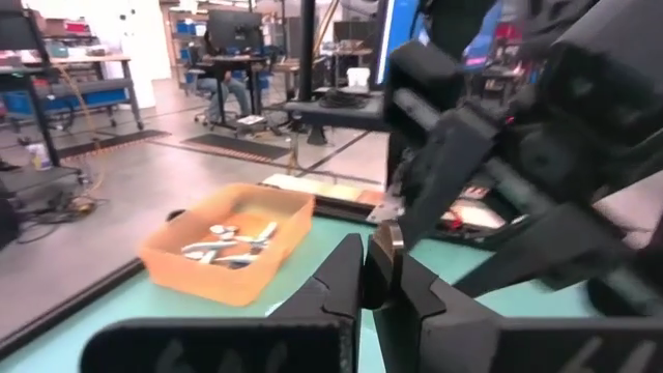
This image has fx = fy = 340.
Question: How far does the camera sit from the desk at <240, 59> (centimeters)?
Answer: Close to 413.1 cm.

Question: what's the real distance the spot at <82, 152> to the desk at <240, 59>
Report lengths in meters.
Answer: Close to 2.043 m.

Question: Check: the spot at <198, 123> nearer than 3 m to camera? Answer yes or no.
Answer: no

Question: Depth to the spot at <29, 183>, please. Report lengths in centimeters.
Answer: Around 272.1 cm.

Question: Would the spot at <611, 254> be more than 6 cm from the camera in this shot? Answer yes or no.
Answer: yes

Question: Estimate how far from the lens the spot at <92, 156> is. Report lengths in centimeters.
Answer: I'd estimate 358.2 cm.

